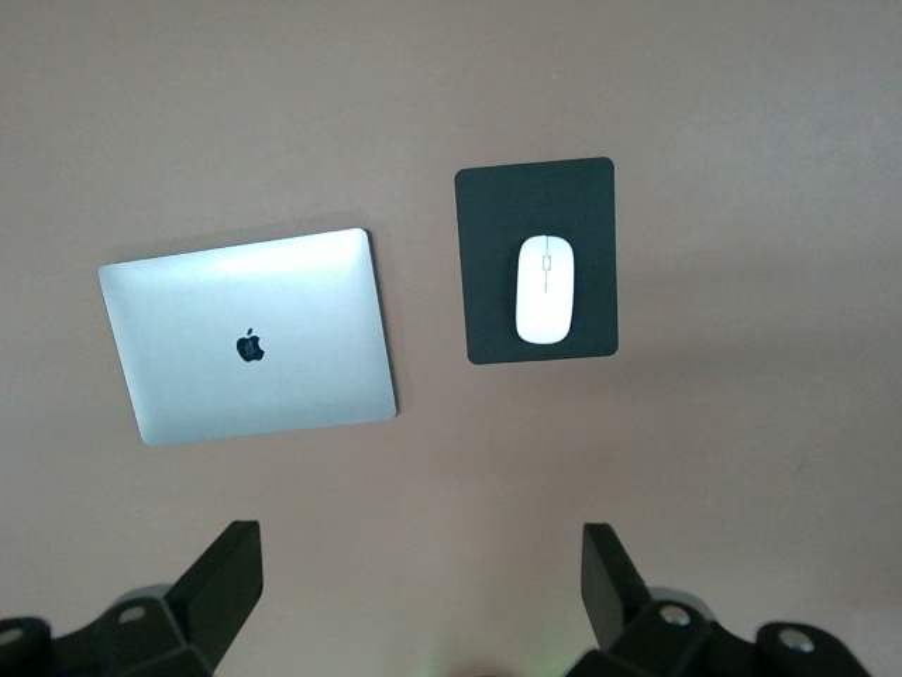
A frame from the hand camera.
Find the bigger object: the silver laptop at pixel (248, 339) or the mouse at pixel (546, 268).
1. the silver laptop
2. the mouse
1. the silver laptop
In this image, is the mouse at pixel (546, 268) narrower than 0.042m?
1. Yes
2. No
2. No
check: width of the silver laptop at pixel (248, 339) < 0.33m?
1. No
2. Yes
2. Yes
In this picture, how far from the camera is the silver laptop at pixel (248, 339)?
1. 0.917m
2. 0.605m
2. 0.605m
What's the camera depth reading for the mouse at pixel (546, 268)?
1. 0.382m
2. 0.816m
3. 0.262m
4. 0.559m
4. 0.559m
